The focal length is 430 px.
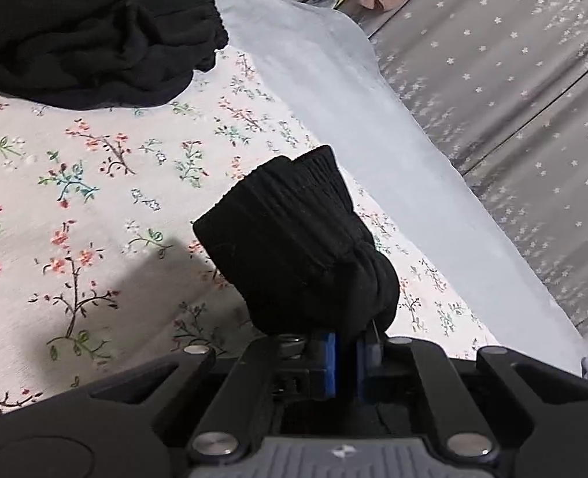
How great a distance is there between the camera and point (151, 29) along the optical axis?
34.3 centimetres

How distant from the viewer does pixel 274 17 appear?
2.678ft

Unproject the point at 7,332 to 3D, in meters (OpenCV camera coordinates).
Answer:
(-0.136, 0.045, 0.167)

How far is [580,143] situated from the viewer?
70.26 inches

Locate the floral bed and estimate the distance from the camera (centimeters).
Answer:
[11, 229], 19.7 centimeters

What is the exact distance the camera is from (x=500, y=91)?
187.1 cm

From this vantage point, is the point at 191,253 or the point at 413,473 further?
the point at 191,253

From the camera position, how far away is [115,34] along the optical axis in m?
0.30

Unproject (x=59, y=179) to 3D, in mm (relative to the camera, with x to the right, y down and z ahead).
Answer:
(-148, -35, 240)

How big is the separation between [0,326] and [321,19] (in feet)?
3.79

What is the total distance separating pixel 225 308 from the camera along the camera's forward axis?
28.3 centimetres

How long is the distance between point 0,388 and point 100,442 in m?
0.14

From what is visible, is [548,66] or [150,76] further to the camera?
[548,66]

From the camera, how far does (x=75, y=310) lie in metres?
0.20

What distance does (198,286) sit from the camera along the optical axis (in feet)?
0.91

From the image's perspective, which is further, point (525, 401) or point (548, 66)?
point (548, 66)

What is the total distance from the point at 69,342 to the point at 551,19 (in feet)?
7.53

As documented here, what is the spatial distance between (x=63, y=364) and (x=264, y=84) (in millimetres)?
488
